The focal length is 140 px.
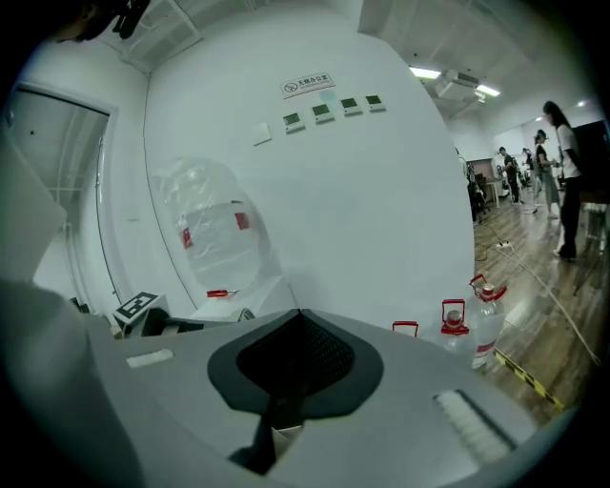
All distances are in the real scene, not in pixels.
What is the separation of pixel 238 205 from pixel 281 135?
0.35 meters

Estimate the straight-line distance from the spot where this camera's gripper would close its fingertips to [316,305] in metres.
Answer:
0.57

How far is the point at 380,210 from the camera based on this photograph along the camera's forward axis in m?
0.53

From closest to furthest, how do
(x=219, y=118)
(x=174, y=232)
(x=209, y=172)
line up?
(x=209, y=172), (x=219, y=118), (x=174, y=232)

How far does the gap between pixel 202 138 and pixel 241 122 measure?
0.23m

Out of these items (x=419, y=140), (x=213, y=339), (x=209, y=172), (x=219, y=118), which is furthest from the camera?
(x=219, y=118)

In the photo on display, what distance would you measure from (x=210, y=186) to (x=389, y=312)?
0.88 metres

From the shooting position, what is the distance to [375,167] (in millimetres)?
508

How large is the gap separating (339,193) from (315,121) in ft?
1.06

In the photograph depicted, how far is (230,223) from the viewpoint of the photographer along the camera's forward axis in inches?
15.60

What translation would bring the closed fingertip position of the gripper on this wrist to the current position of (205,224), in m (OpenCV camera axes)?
(-0.272, -0.101, 0.249)

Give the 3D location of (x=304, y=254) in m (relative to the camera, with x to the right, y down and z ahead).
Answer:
(-0.002, 0.051, 0.587)

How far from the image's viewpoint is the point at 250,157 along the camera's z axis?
1.778ft

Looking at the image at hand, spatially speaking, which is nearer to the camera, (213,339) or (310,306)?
(213,339)

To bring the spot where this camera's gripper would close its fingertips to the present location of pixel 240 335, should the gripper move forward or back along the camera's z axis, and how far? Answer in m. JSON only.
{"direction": "back", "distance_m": 0.040}

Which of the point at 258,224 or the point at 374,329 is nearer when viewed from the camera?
the point at 374,329

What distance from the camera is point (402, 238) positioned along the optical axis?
0.54 m

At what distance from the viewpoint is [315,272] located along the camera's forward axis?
0.60 m

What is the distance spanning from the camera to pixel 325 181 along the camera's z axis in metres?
0.54

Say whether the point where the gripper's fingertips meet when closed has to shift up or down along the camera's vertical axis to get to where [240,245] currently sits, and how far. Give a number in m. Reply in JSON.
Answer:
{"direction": "up", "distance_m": 0.041}

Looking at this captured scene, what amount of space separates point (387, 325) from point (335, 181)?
724 mm

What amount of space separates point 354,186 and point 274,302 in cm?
51.2

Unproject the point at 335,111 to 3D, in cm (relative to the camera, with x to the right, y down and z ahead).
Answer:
(12.6, -54.7, 48.1)

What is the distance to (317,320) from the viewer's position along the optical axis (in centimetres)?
8.8

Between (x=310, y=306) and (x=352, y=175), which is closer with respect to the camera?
(x=352, y=175)

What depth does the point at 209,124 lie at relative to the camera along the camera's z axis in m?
0.52

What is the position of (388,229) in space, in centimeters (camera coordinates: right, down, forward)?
(34.1, -5.0, 54.1)
